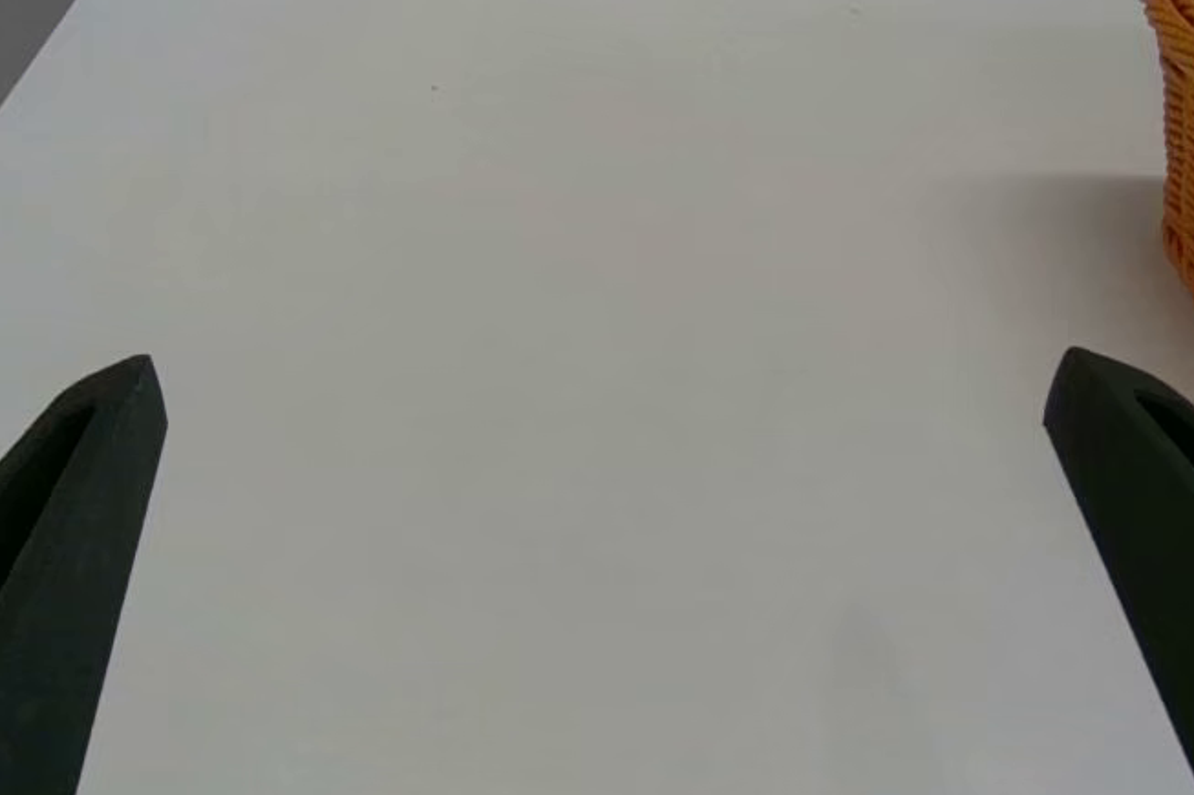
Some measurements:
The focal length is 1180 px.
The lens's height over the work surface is 27.0 centimetres.
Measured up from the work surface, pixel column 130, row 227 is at 0.0 centimetres.
